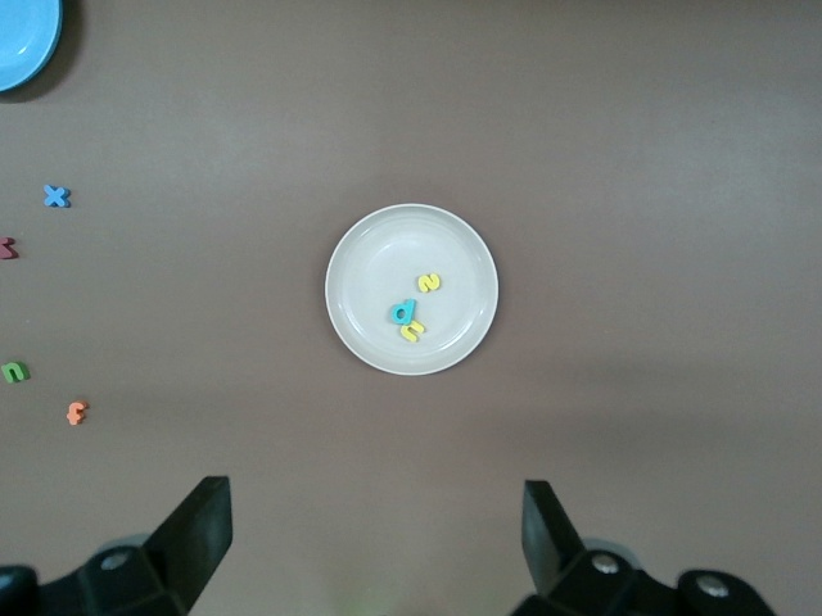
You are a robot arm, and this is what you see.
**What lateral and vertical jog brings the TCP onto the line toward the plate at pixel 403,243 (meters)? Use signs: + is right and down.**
0.003, -0.089

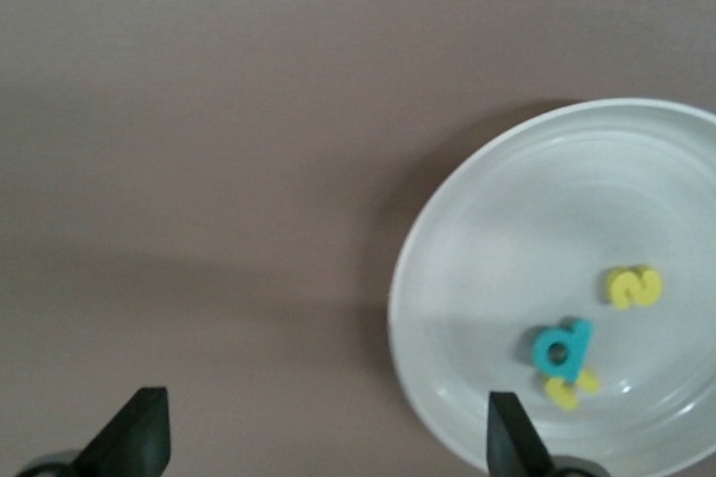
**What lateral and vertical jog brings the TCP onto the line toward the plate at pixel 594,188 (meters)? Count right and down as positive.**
0.119, -0.057

